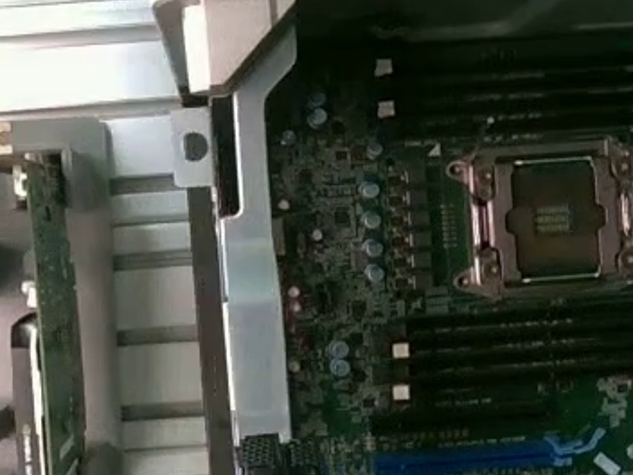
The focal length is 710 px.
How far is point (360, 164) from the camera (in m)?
0.354
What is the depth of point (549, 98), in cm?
35.4
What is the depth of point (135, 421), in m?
0.372
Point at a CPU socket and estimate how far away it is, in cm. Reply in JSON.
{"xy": [552, 206], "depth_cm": 35.3}
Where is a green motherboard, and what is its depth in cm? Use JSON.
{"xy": [549, 241], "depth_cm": 35.3}
